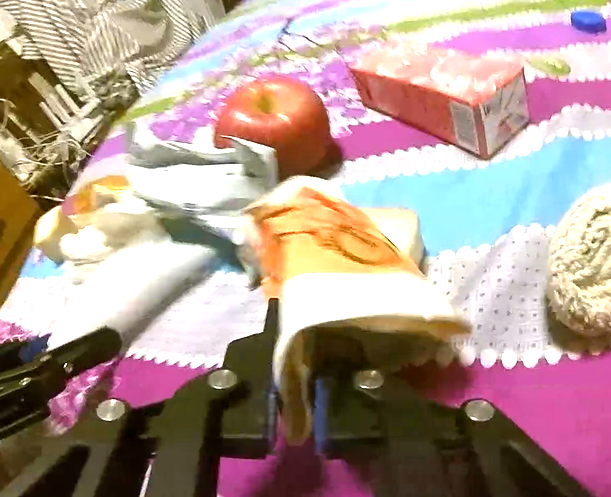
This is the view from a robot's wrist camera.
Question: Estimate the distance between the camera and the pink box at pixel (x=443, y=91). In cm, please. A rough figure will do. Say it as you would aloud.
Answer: Seventeen centimetres

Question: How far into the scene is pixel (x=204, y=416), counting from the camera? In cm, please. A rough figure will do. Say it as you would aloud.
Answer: Seven centimetres

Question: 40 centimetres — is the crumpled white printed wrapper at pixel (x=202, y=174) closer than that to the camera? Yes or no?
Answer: Yes

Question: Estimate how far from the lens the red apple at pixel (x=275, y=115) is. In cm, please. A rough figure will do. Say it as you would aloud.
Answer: Eighteen centimetres

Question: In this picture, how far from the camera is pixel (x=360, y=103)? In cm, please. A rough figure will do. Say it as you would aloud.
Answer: Twenty-six centimetres

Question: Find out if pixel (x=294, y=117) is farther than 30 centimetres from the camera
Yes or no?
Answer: No

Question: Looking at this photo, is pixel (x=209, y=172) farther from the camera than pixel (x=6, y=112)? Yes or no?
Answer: No

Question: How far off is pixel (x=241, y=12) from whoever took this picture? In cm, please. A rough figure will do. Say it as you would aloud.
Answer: Seventy-five centimetres

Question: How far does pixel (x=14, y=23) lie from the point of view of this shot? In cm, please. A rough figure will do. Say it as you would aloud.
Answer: Eighty-nine centimetres

